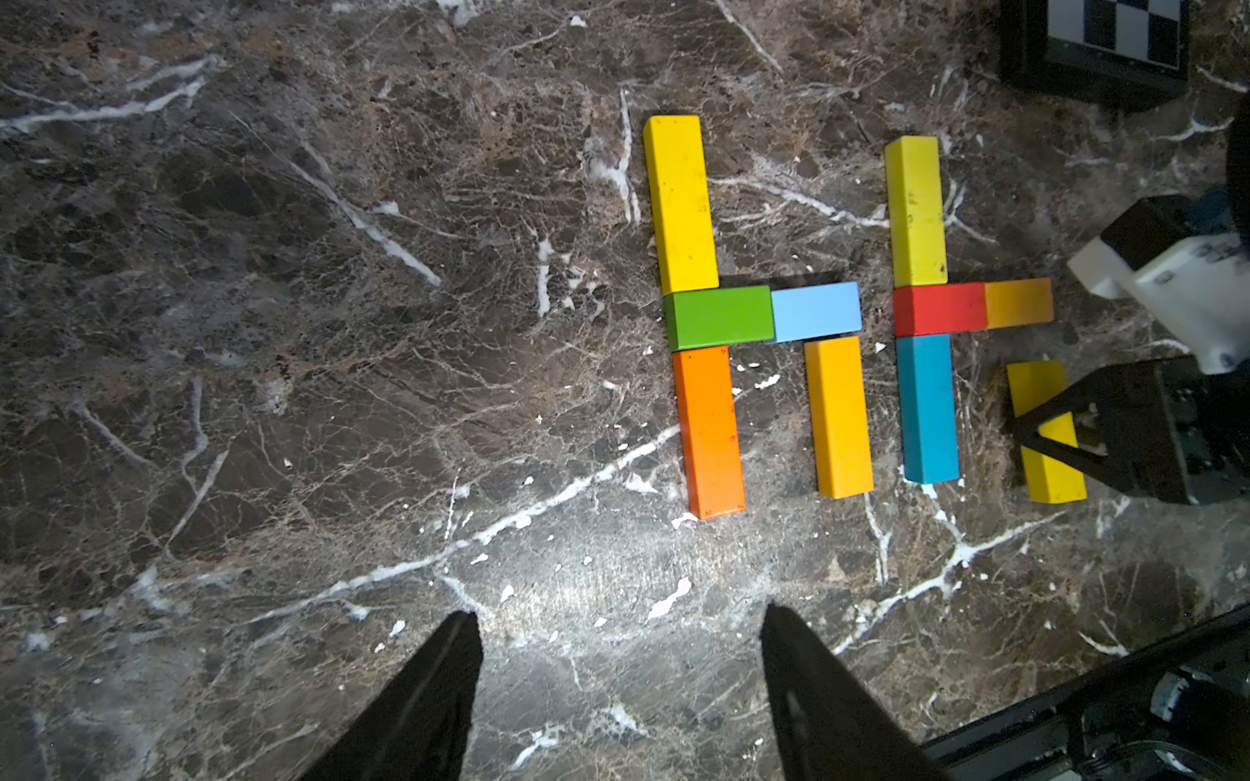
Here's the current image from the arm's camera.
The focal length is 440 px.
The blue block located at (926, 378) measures 3.4 cm across.
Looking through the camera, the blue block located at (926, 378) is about 28.3 cm away.
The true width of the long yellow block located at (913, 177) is 3.4 cm.
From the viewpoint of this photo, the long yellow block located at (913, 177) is 28.0 cm away.
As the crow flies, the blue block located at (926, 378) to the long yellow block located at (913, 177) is 12.1 cm.
